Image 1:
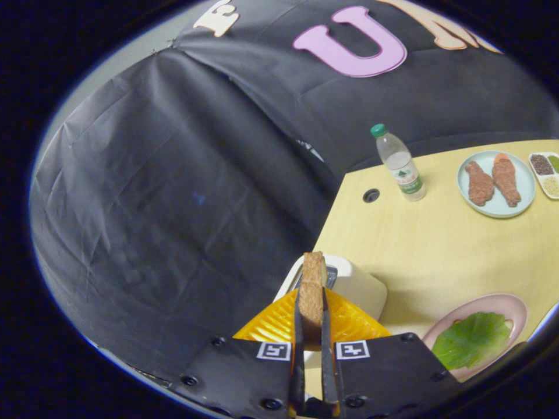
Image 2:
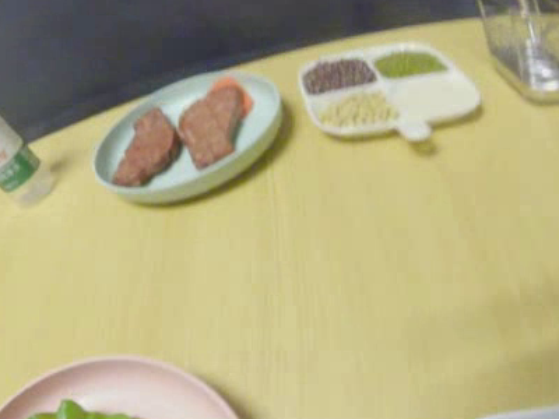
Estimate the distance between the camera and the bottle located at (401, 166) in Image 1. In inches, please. 13
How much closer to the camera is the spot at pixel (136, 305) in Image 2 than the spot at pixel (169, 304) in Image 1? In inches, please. 9
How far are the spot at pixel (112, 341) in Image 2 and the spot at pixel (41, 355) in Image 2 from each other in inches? 3
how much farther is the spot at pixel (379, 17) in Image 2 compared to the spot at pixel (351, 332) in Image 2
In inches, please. 14
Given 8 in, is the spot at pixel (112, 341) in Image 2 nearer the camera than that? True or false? False
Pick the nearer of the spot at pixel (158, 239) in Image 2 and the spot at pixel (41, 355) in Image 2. spot at pixel (41, 355) in Image 2
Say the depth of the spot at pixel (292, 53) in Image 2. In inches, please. 22
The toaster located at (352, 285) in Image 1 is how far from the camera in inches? 8
